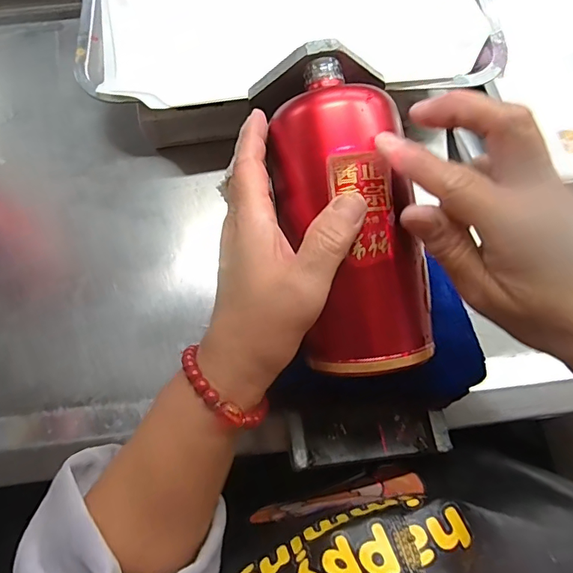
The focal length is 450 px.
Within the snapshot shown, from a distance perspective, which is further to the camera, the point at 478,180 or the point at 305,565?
the point at 305,565

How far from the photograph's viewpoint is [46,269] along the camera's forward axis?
36.6 cm

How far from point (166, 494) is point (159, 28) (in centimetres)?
35.8

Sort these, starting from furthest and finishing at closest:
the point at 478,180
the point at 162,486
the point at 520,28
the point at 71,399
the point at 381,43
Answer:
the point at 520,28, the point at 381,43, the point at 71,399, the point at 162,486, the point at 478,180

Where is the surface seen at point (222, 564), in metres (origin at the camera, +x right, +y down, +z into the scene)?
(-0.040, 0.161, 0.293)

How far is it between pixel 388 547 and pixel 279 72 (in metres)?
0.277

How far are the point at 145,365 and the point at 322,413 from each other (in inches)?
5.35

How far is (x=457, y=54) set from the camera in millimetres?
362

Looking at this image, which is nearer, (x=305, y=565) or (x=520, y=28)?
(x=305, y=565)

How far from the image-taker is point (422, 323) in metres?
0.270

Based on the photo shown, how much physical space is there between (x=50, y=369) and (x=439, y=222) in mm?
302

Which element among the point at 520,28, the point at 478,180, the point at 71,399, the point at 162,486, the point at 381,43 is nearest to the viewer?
the point at 478,180

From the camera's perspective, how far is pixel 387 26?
0.383m

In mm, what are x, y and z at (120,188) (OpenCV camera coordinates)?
(-148, -88, 381)

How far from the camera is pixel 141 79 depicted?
1.120ft

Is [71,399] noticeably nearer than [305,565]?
No

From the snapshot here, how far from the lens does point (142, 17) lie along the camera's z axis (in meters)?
0.361

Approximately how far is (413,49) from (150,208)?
0.883ft

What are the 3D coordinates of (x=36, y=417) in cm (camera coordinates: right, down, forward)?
(-18.5, 9.4, 33.9)

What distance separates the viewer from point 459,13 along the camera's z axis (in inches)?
14.41

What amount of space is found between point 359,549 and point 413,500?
0.126 ft

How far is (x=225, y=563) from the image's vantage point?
0.975 ft

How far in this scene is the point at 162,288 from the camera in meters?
0.366
